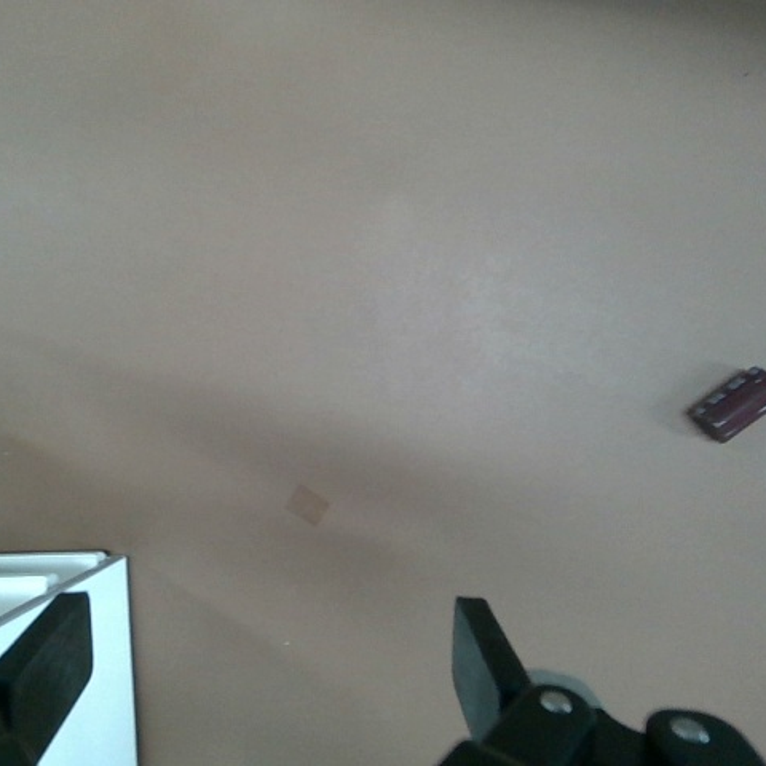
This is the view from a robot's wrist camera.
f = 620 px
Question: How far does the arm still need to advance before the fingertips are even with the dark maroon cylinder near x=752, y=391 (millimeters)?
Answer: 256

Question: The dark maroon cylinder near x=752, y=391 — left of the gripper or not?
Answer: nope

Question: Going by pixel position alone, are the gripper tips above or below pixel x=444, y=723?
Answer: above

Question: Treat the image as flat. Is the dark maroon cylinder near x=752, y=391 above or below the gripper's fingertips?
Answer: above

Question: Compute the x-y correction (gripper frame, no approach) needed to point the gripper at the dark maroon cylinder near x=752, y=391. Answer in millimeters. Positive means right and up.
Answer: 310, 26

